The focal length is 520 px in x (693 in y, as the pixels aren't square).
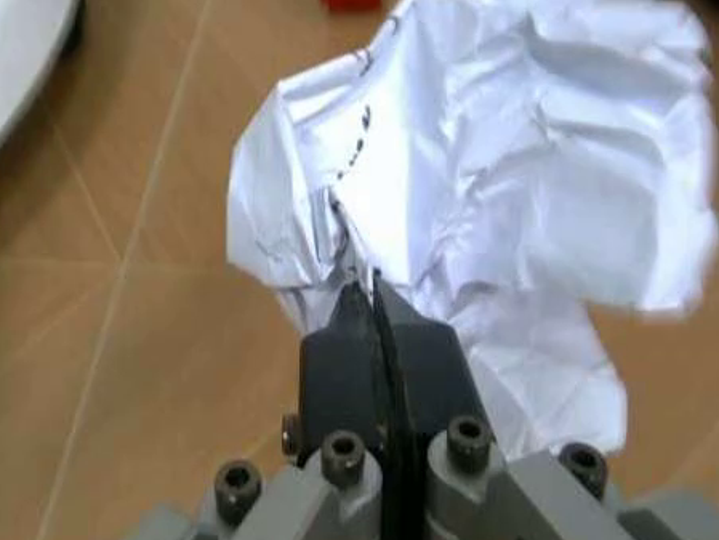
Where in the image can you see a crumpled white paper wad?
(495,225)

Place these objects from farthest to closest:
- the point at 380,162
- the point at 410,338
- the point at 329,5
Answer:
1. the point at 329,5
2. the point at 380,162
3. the point at 410,338

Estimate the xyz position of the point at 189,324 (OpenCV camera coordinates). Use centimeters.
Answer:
(-11.4, 2.7, 33.6)

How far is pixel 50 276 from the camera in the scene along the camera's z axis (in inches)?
14.47

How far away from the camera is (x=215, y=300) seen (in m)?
0.34

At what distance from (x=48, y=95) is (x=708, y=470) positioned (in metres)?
0.53

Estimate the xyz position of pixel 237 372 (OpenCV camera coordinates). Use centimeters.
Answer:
(-7.7, 4.8, 31.8)

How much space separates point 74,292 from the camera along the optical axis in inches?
14.11

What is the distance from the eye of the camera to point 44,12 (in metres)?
0.36

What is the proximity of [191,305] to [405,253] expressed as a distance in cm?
23.9

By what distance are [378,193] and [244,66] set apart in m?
0.34

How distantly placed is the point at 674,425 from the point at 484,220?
0.20 m

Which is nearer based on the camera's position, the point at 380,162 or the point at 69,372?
the point at 380,162

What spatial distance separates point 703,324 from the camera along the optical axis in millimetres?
302

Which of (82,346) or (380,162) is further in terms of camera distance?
(82,346)

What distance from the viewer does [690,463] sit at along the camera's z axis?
0.27 metres

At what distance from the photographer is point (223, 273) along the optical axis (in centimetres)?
35.1

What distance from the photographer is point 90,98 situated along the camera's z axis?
1.472ft
